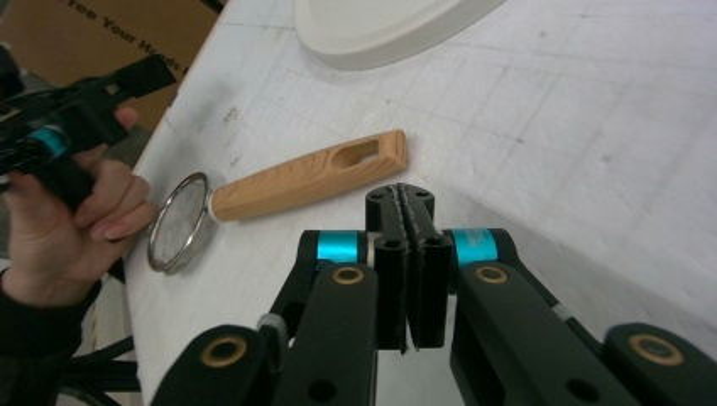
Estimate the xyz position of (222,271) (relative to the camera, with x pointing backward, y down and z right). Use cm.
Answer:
(-20.9, 3.9, -7.7)

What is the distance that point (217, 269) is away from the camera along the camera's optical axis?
214mm

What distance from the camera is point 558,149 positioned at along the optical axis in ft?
0.35

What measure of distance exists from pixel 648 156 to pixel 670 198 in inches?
0.48

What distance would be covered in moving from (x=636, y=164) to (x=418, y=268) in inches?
2.57

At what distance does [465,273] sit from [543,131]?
0.07 meters

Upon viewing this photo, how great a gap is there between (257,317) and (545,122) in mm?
144

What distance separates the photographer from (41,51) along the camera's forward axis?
4.570ft

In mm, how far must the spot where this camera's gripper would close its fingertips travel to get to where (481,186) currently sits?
33

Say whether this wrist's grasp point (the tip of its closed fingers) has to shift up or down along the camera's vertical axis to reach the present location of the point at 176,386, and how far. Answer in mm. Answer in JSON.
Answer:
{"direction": "down", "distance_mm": 17}

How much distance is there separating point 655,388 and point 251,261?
17.6cm

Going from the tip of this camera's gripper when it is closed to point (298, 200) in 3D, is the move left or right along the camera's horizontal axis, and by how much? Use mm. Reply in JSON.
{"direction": "left", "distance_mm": 36}

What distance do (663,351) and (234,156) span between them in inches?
9.73

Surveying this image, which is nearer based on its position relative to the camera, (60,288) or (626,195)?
(626,195)

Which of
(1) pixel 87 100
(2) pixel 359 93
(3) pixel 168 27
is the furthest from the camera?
(3) pixel 168 27

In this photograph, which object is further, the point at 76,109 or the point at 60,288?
the point at 60,288

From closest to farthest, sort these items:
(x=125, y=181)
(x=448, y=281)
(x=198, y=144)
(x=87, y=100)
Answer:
1. (x=448, y=281)
2. (x=87, y=100)
3. (x=125, y=181)
4. (x=198, y=144)

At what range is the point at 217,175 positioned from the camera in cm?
26.3

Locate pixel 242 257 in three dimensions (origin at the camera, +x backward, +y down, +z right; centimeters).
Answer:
(-20.0, 3.0, -6.3)

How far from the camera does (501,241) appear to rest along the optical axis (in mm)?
75

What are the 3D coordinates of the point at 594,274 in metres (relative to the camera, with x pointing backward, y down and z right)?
(-0.089, 0.018, 0.058)

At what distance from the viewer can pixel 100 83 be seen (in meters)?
0.27

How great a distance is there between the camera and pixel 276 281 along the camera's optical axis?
0.565 ft

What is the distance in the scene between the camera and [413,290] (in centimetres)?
7.4

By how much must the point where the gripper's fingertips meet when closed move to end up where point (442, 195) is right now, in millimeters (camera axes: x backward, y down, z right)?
(-15, -9, 20)

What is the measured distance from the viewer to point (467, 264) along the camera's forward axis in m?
0.07

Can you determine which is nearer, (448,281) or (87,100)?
(448,281)
